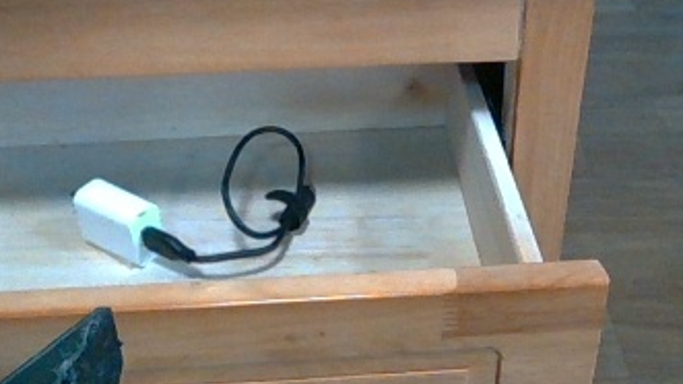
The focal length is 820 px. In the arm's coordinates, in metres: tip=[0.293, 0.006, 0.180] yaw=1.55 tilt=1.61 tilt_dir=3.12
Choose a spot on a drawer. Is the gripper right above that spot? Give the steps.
Drawer: at (391, 372)
Where the gripper would land: below the picture
Gap right in the picture ≈ -0.009 m
Gap up in the picture ≈ 0.159 m
Picture right, in the arm's axes = (cos(yaw), sin(yaw)) = (cos(1.55), sin(1.55)) = (0.021, 1.000)
Picture up, in the arm's axes = (-sin(yaw), cos(yaw)) = (-1.000, 0.021)
Move = gap right × picture right + gap up × picture up = -0.009 × (0.021, 1.000) + 0.159 × (-1.000, 0.021) = (-0.159, -0.006) m
Goal = tip + move = (0.293, 0.006) + (-0.159, -0.006) = (0.134, 0.000) m
Distance to move = √((-0.159)² + (-0.006)²) = 0.159 m
Lined up (within 0.02 m)? 0.159 ≥ 0.02, so no
